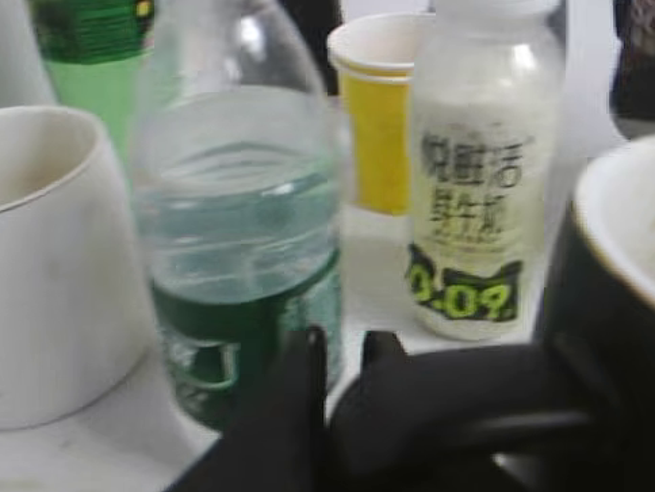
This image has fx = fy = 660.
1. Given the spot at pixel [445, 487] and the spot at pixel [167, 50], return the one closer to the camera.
the spot at pixel [445, 487]
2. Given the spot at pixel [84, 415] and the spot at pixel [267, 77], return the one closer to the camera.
the spot at pixel [267, 77]
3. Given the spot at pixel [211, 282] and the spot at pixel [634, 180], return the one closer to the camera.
the spot at pixel [634, 180]
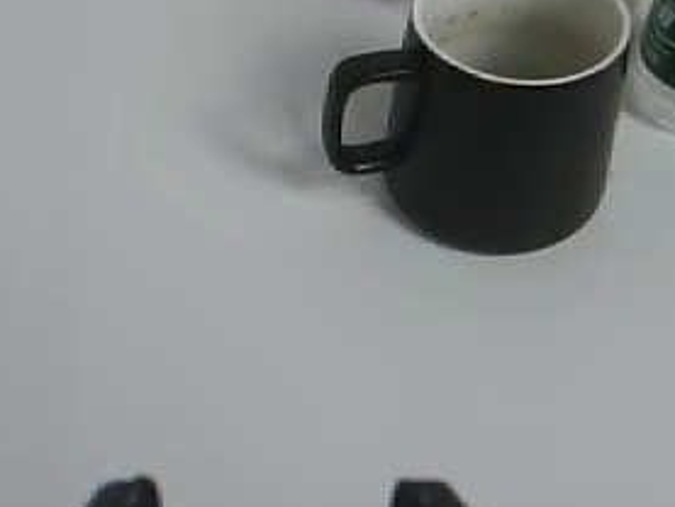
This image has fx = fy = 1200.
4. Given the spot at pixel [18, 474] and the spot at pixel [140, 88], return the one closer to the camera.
the spot at pixel [18, 474]
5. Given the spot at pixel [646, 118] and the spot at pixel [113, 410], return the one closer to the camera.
the spot at pixel [113, 410]
